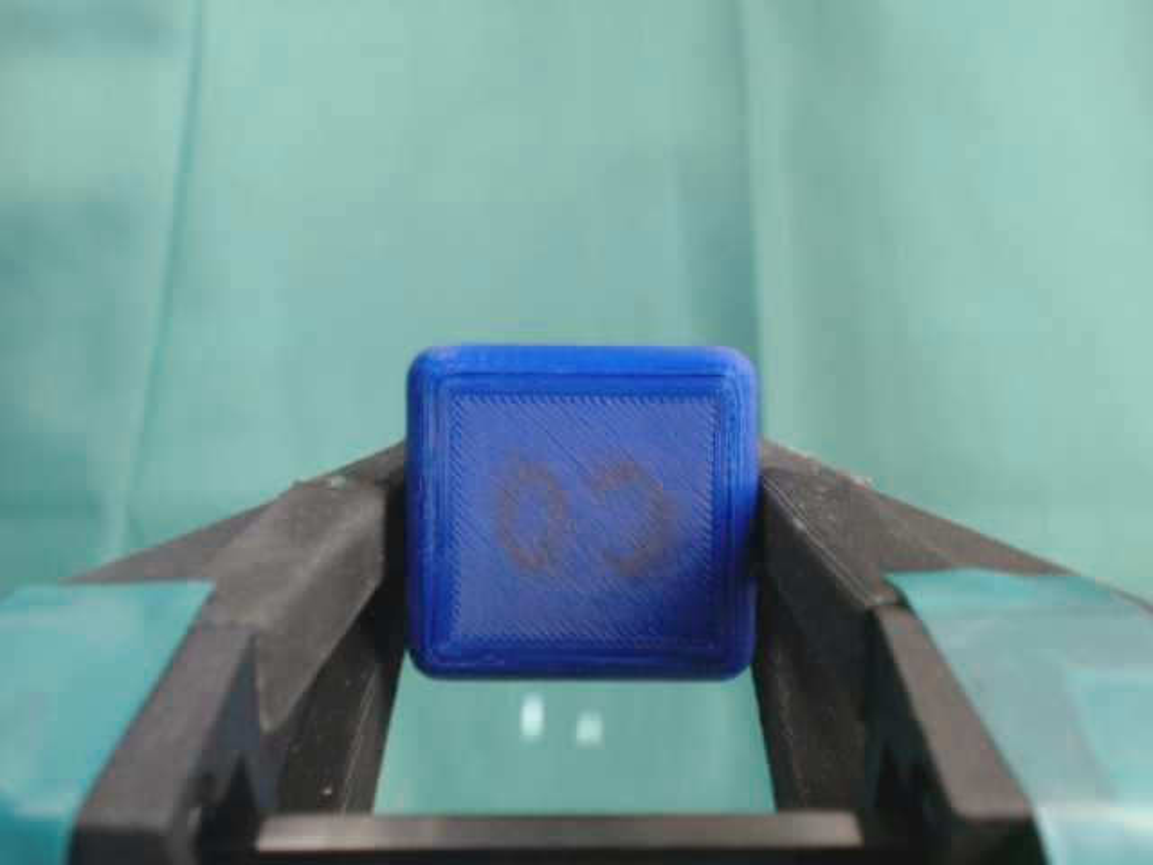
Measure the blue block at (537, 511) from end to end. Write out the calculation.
True size ≈ 4.2 cm
Edges: (407, 510), (753, 513)
Size in the image = √((753 - 407)² + (513 - 510)²) = 346 px
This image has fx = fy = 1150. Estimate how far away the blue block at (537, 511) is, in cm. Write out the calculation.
Depth = focal length × true size / size in the image = 1150 × 4.2 / 346 = 14.0 cm
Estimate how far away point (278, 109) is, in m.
0.488
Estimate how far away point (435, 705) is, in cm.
40.7
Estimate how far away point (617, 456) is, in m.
0.139
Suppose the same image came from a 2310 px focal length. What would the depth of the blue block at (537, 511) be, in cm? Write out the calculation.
Depth = focal length × true size / size in the image = 2310 × 4.2 / 346 = 28.0 cm
